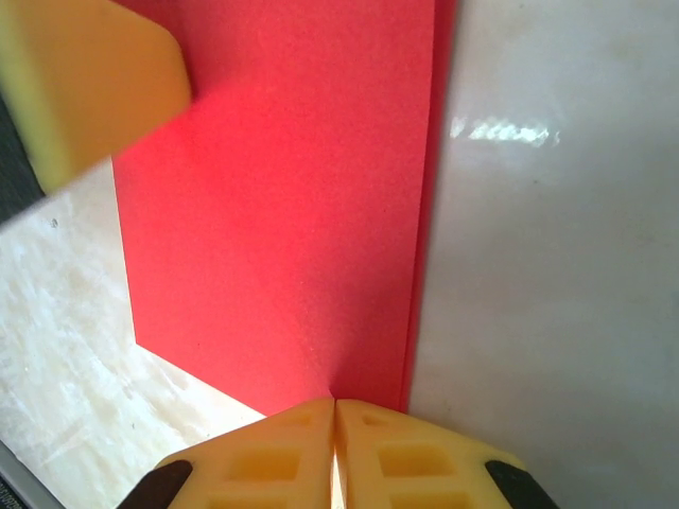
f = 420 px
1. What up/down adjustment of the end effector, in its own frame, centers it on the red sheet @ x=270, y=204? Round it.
Up: 2 in.
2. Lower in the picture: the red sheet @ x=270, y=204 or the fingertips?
The fingertips.
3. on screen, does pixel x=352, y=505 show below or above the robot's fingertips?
Below.
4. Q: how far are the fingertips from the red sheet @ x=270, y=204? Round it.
About 2 in.
